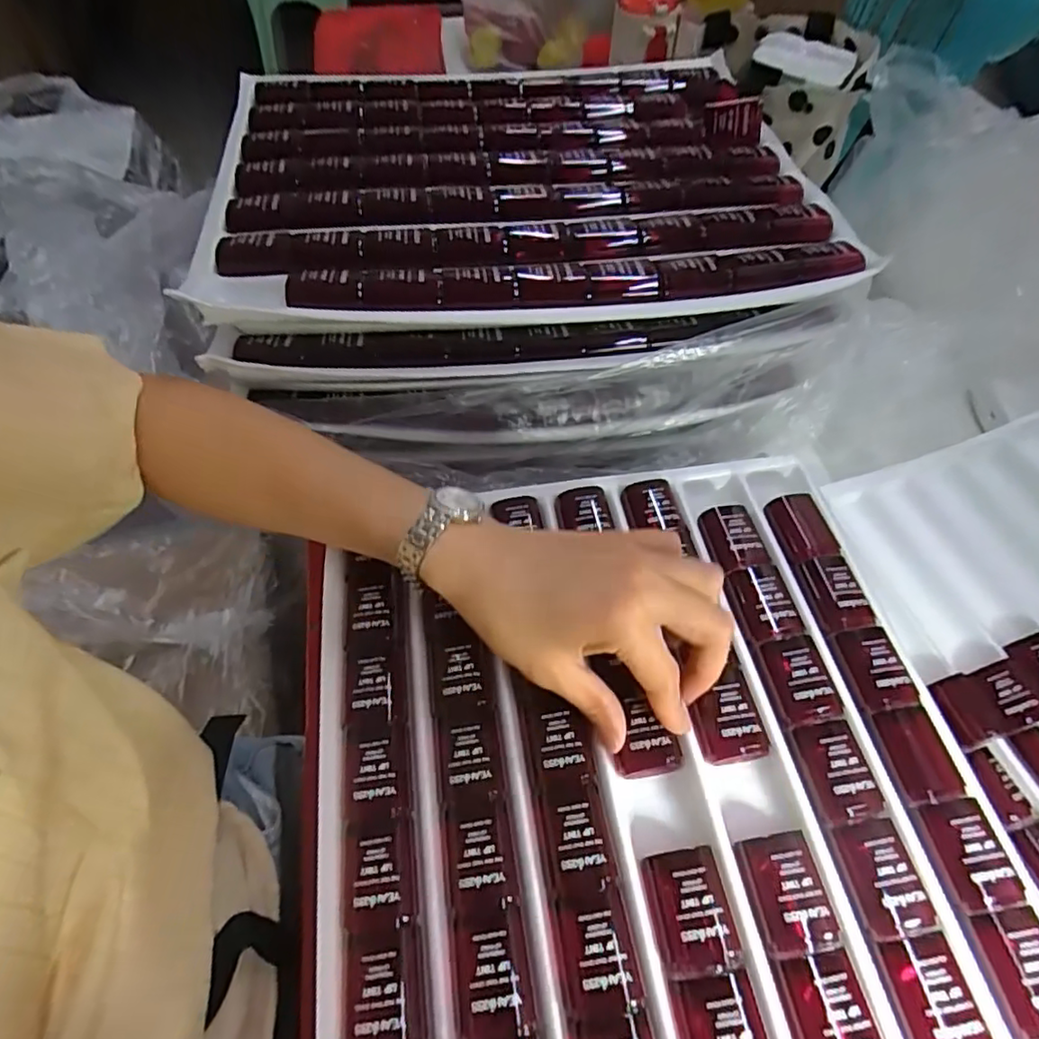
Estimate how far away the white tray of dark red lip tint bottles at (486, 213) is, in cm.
40.3
